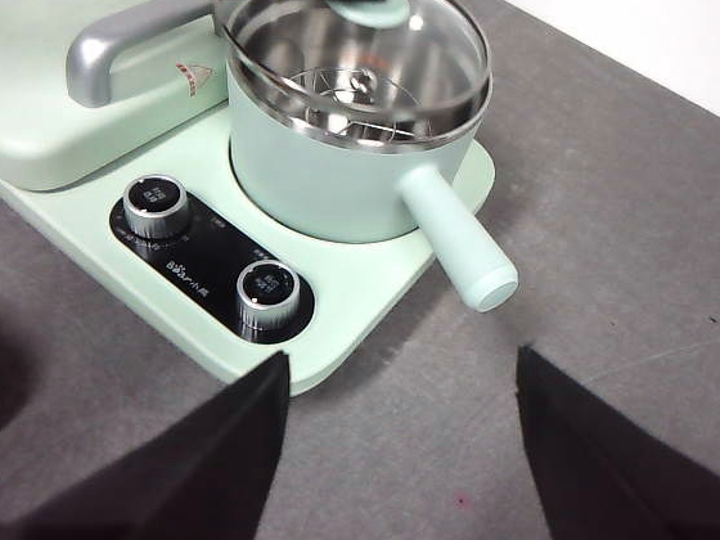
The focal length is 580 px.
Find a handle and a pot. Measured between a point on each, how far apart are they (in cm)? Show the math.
Handle: pixel (482, 273), depth: about 28.4 cm
Pot: pixel (310, 127), depth: about 29.8 cm
Difference in the image plane: about 11.4 cm
Depth difference = 29.8 - 28.4 = 1.4 cm
Total distance = sqrt(difference in the image plane^2 + depth difference^2) = sqrt(11.4^2 + 1.4^2) = 11.5 cm
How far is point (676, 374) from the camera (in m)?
0.42
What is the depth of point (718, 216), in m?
0.55
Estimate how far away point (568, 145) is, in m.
0.57
